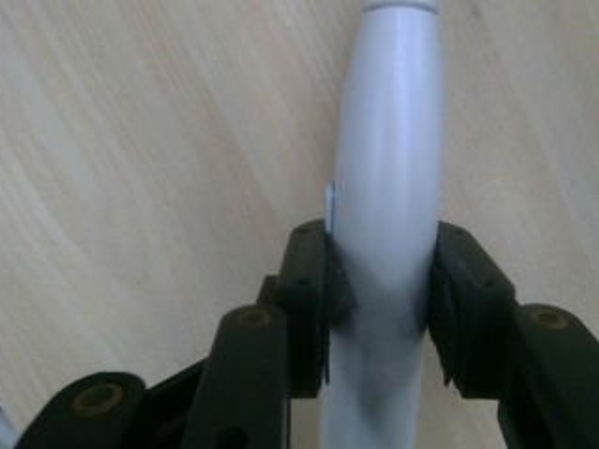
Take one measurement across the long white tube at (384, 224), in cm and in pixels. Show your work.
Real span ≈ 2.4 cm
Edge pixels: (328, 222), (437, 227)
Span in the image = √((437 - 328)² + (227 - 222)²) = 109 px
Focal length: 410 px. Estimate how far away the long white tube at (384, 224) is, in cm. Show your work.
Depth = focal length · real span / span in the image = 410 · 2.4 / 109 = 9.0 cm
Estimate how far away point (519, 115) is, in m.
0.124
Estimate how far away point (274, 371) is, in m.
0.057
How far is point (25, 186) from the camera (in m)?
0.125
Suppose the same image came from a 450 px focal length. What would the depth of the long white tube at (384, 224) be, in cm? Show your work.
Depth = focal length · real span / span in the image = 450 · 2.4 / 109 = 9.9 cm
